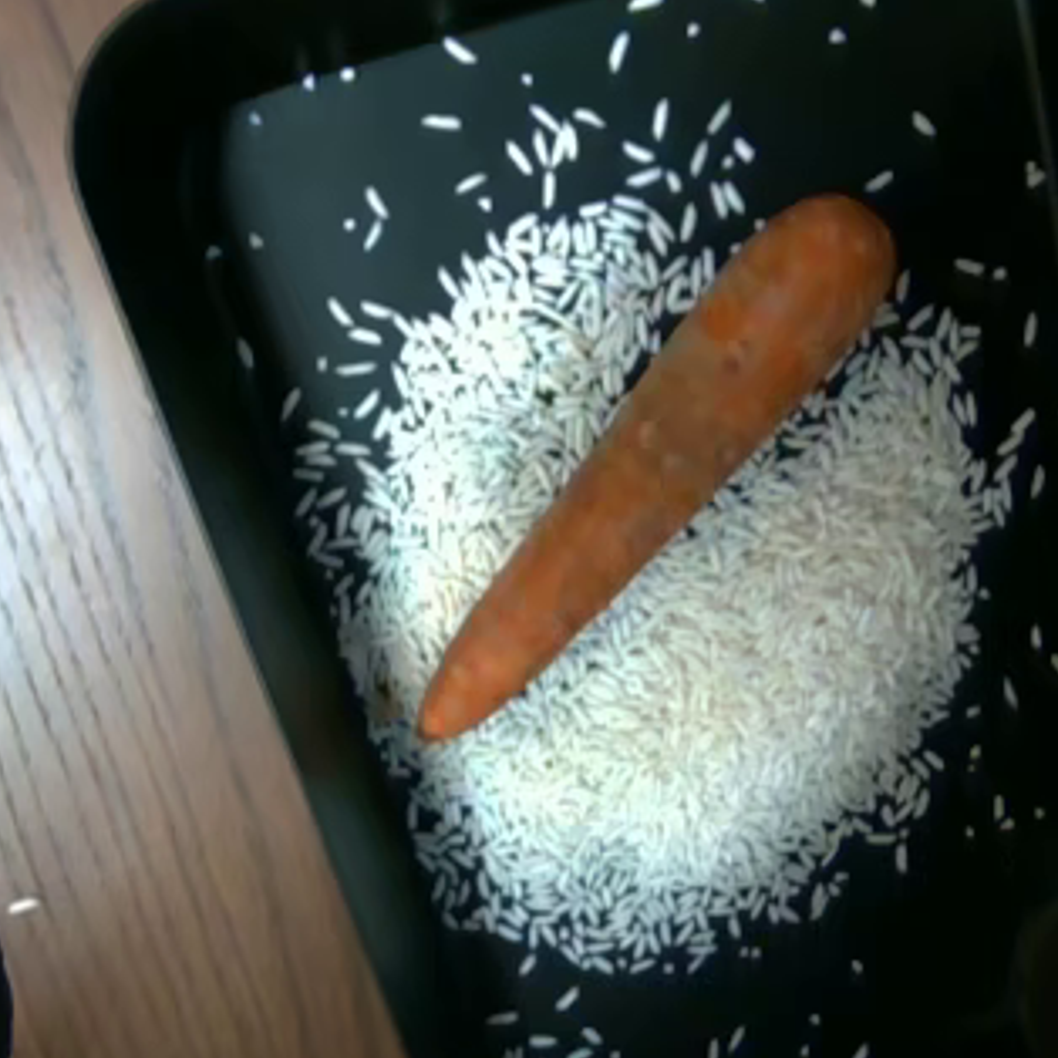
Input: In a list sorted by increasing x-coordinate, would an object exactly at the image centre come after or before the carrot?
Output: before
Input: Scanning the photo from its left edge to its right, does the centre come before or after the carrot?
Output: before
